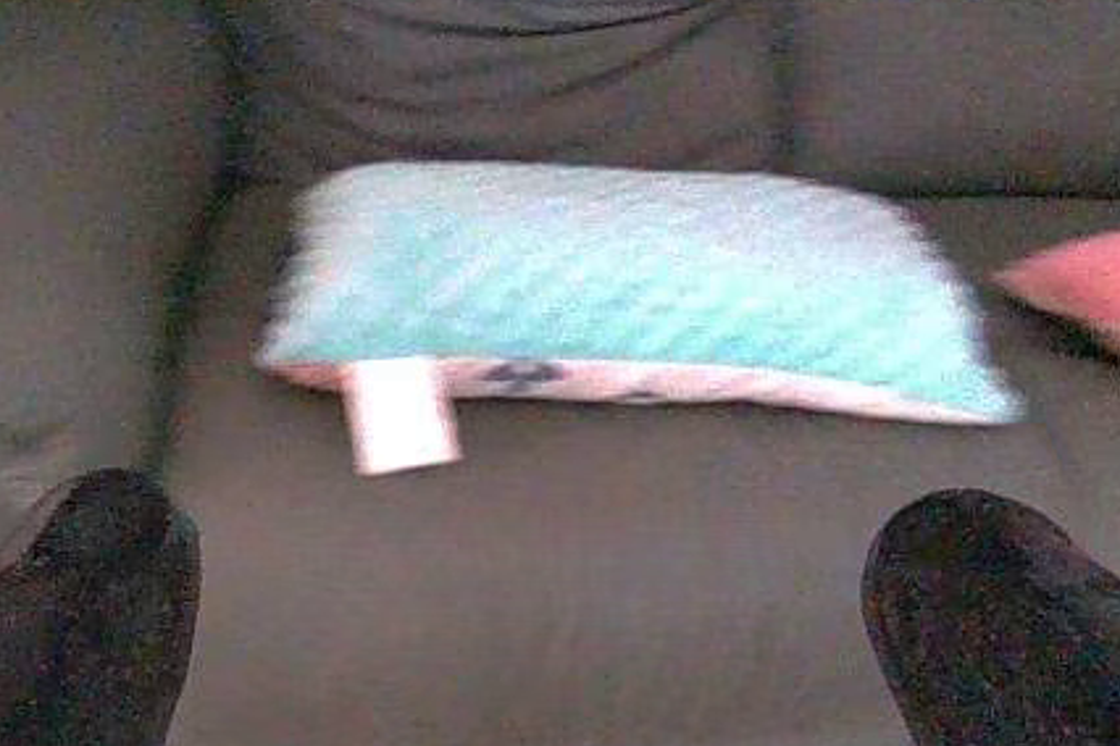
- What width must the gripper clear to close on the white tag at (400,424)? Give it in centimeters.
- Best guess: 5.4 centimeters.
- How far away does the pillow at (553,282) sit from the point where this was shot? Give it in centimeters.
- Close to 58.6 centimeters.
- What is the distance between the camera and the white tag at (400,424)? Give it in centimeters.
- It's 55.5 centimeters away.
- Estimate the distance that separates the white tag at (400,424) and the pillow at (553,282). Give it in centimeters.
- About 11.8 centimeters, straight-line.
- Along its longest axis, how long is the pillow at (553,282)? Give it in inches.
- About 15.7 inches, I think.
